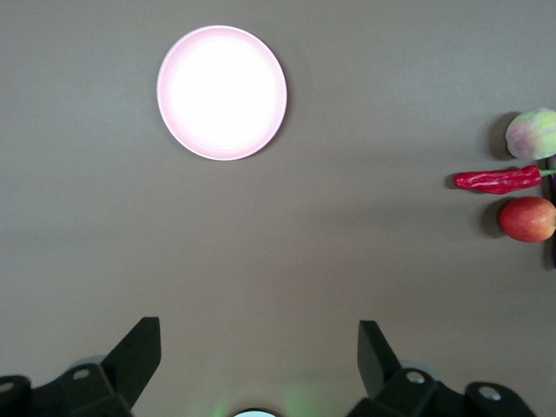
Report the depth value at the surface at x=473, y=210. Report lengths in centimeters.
~60.2 centimeters

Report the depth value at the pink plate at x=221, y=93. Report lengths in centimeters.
~53.6 centimeters

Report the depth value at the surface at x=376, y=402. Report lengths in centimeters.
~8.6 centimeters

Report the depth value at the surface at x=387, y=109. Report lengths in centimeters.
~55.4 centimeters

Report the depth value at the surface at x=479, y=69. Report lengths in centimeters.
~54.1 centimeters

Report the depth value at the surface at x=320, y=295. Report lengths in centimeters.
~63.5 centimeters

